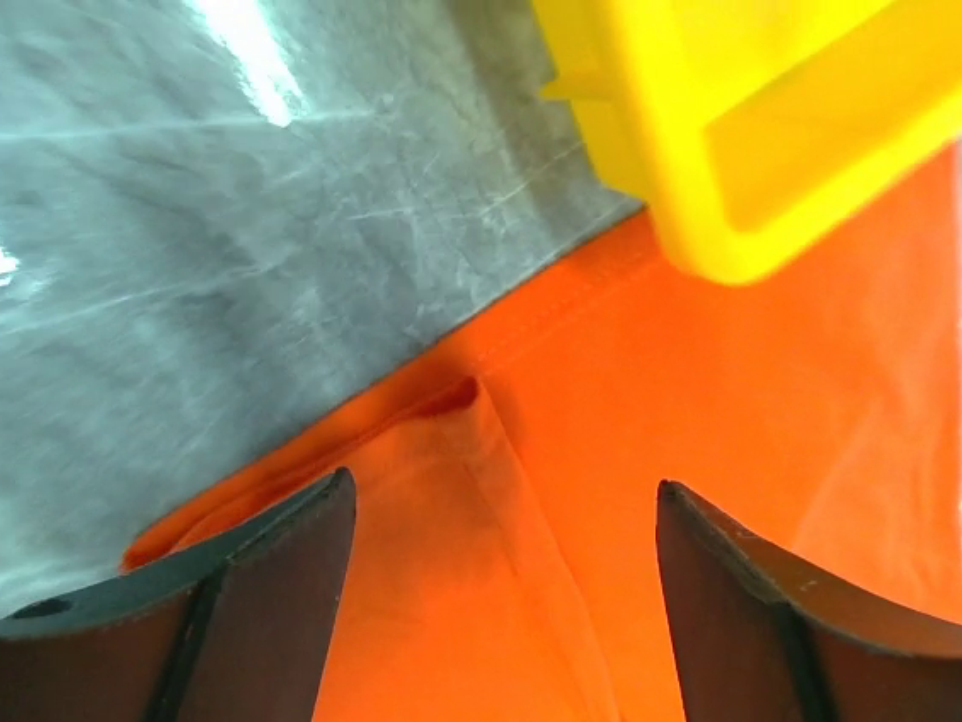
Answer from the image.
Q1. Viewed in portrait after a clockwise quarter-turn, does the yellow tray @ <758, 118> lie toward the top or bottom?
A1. Bottom.

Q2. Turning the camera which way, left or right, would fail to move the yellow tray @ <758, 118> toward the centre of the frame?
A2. Left.

